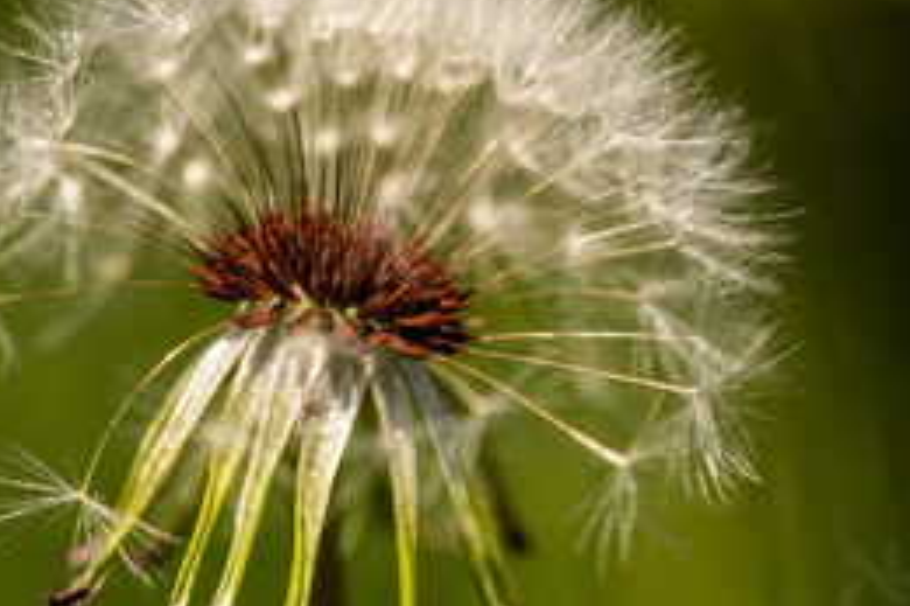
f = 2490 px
The dark brown seed center at (337, 278) is how far from the camera (millimetres)?
=> 119 mm
depth of the dandelion seed at (351, 239)
Report lengths in millimetres.
=> 120 mm
Estimate how far the dark brown seed center at (337, 278) lies from the spot at (407, 295) in the physical scene. Report lengths in millimetres.
=> 3 mm
The spot at (250, 404): more than 50 mm from the lens or not? Return a boolean.
=> true
Depth estimate for the spot at (407, 295), please. Report lengths in millimetres.
=> 119 mm
The spot at (355, 89) closer than 270 mm to the lens? Return a boolean.
=> true
Depth of the spot at (551, 96) from the viewer (millimetres)?
=> 129 mm
